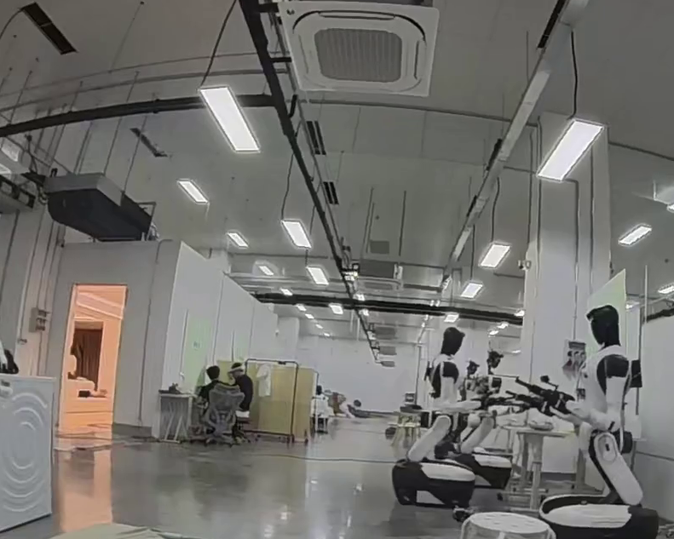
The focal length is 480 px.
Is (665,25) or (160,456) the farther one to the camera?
(160,456)

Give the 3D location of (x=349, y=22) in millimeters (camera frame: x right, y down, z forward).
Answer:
(16, -1695, 3113)

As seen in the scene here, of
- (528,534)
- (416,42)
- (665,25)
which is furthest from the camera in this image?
(665,25)

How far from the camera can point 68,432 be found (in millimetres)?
6688

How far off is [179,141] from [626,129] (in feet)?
24.813

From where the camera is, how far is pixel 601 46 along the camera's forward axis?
16.534ft

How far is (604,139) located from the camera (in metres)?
6.679

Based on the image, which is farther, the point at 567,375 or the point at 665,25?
the point at 567,375

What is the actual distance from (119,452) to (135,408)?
4.971 feet

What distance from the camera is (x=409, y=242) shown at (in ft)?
31.642

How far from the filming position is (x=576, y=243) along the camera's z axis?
628.4cm

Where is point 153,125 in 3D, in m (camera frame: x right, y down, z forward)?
(-3.296, -2.693, 8.352)

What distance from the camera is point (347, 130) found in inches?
316.76

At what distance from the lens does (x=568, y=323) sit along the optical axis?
597.3 cm

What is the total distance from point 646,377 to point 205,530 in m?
3.929

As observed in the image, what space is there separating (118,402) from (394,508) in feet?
17.351

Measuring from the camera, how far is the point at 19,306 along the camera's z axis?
22.318 feet

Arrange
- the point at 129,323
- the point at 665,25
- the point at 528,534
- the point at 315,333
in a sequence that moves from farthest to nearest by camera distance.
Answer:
the point at 315,333
the point at 129,323
the point at 665,25
the point at 528,534

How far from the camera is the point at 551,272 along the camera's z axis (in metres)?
6.262

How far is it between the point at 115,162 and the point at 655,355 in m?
8.653

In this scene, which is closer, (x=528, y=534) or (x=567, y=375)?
(x=528, y=534)

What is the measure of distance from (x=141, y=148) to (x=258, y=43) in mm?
6056

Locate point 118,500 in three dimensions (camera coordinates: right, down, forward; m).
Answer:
(-1.775, 1.634, 3.251)
